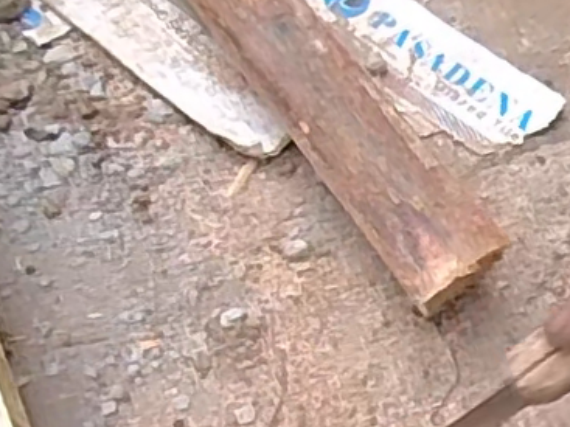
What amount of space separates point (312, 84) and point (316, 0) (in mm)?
132

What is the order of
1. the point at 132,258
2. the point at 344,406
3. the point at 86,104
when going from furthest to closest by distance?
1. the point at 86,104
2. the point at 132,258
3. the point at 344,406

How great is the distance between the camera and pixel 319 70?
20.62 inches

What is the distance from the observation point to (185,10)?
0.639m

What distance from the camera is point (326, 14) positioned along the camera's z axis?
2.054 feet

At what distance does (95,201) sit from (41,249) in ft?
0.143

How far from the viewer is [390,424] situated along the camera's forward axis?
478mm

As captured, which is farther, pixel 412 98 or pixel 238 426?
pixel 412 98

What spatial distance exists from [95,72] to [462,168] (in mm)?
260

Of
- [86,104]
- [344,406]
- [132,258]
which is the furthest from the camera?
[86,104]

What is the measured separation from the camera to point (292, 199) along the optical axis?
0.564 metres

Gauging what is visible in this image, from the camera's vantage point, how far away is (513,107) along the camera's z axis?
1.887 ft

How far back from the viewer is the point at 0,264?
0.547 m

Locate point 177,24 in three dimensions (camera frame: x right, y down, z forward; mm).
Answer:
(-77, -136, 635)

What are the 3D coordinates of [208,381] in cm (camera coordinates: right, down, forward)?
(-4.1, 9.2, 50.2)

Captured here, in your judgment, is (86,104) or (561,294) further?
(86,104)

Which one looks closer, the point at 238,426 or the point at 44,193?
the point at 238,426

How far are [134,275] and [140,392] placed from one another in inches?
2.86

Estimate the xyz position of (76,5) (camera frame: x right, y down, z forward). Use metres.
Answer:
(-0.150, -0.151, 0.647)

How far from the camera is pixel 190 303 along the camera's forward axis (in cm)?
52.7

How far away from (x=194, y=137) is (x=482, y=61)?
20.3 cm

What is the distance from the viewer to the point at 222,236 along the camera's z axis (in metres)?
0.552

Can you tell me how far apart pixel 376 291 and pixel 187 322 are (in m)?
0.111
